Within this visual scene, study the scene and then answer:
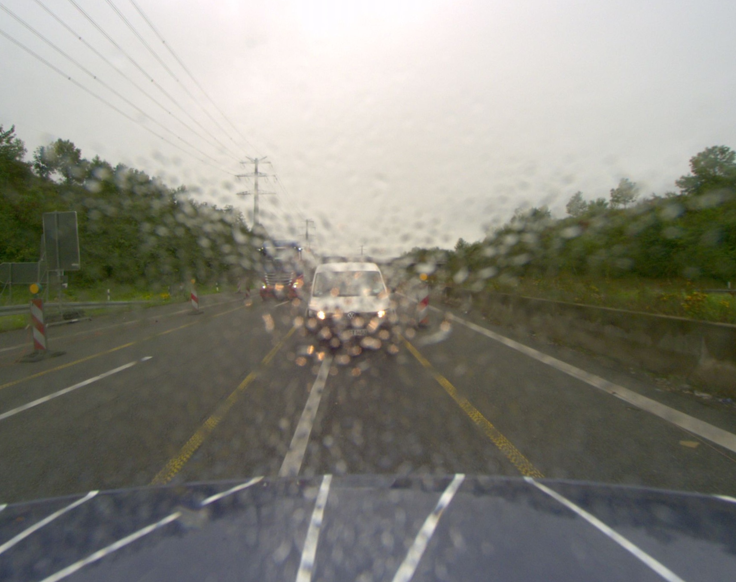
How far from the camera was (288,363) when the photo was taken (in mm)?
7312

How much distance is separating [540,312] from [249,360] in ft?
21.9

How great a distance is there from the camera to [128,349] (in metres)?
8.65

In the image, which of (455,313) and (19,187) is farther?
(19,187)

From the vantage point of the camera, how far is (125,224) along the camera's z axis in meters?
40.0

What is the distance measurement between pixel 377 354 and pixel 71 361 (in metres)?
6.28

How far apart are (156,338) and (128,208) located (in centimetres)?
4172

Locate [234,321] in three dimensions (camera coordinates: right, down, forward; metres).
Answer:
(-4.96, 1.12, 13.88)

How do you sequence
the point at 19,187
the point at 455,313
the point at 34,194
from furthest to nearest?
the point at 19,187, the point at 34,194, the point at 455,313

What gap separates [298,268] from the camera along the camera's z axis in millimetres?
22834

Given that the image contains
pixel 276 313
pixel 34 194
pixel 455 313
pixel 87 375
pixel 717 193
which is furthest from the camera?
pixel 717 193

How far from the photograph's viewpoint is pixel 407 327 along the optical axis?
11.7 meters

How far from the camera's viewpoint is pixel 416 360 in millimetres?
7500

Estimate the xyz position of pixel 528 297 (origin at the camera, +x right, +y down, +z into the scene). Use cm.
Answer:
(439, 16, 1150)

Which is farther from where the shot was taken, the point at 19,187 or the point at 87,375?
the point at 19,187

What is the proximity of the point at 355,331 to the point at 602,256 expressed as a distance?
192ft

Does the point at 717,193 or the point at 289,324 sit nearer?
the point at 289,324

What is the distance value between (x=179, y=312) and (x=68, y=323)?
5356 mm

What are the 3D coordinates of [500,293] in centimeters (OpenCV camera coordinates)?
(395, 7, 1253)

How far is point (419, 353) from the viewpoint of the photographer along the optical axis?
8.13 metres

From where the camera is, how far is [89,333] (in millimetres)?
11330

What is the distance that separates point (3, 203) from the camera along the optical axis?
27.8 meters

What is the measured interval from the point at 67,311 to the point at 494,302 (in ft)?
52.3
